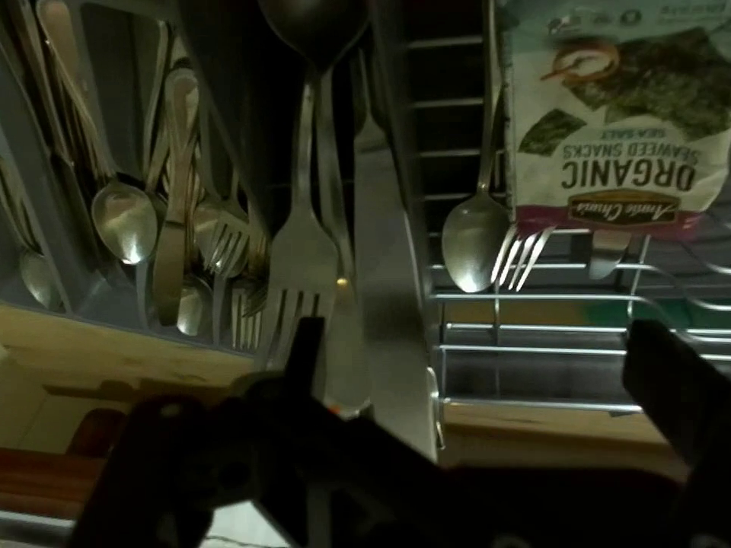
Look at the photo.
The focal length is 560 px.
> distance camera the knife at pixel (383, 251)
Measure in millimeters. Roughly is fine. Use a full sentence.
The knife at pixel (383, 251) is at a depth of 190 mm.
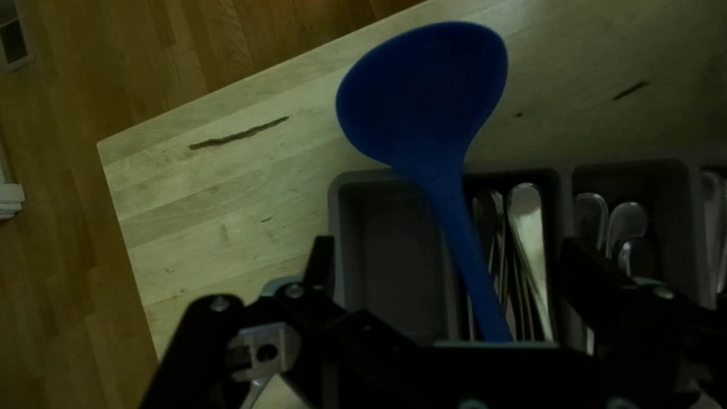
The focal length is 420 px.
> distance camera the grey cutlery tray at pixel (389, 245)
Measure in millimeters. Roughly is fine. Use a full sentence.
The grey cutlery tray at pixel (389, 245) is at a depth of 285 mm.
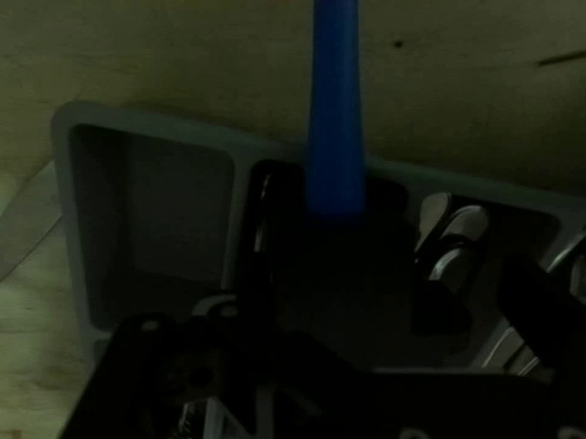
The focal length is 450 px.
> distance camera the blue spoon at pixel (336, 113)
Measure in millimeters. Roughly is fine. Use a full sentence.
The blue spoon at pixel (336, 113) is at a depth of 135 mm.
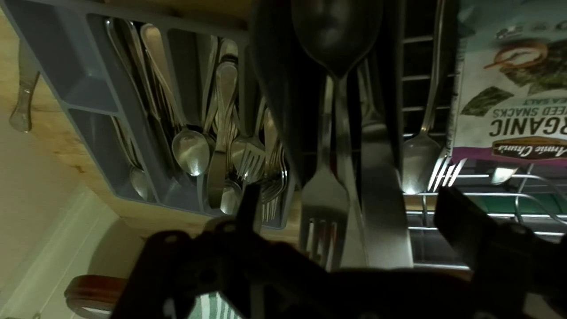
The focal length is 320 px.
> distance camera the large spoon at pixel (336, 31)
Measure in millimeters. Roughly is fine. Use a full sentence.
The large spoon at pixel (336, 31) is at a depth of 142 mm.
